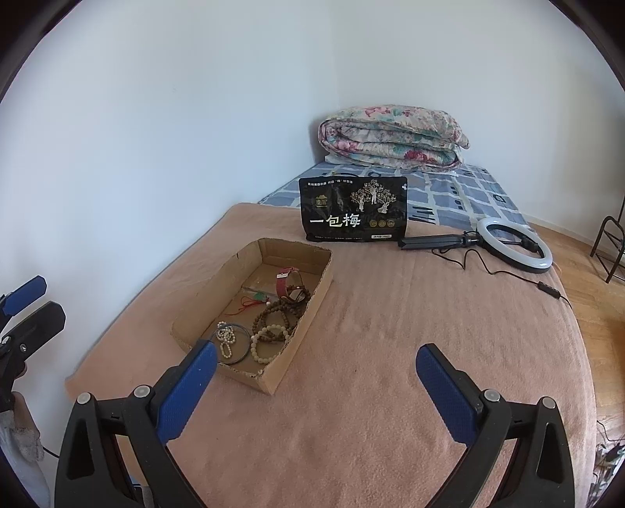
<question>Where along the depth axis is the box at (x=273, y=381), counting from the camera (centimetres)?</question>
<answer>27.2</answer>
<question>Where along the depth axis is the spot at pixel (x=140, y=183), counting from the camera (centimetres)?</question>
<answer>41.6</answer>
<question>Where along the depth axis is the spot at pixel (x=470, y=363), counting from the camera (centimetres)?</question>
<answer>27.8</answer>
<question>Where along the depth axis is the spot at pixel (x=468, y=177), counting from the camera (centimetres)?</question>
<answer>99.2</answer>
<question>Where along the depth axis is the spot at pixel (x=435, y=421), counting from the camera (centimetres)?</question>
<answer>22.6</answer>
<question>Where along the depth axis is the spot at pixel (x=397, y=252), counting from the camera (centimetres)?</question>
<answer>50.4</answer>
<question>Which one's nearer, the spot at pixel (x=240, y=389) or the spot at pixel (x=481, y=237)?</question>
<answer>spot at pixel (x=240, y=389)</answer>
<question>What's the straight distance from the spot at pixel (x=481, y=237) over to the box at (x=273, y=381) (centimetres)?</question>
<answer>56.3</answer>
